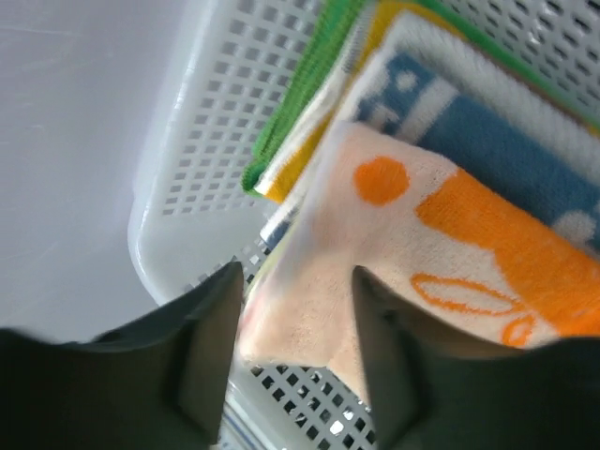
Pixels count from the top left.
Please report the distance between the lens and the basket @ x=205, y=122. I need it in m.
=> roughly 0.203m
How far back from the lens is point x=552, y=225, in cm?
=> roughly 13.3cm
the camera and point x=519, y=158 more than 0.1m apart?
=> yes
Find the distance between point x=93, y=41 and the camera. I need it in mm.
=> roughly 146mm
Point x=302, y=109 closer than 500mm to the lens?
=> yes
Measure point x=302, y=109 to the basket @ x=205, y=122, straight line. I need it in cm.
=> roughly 5.4cm
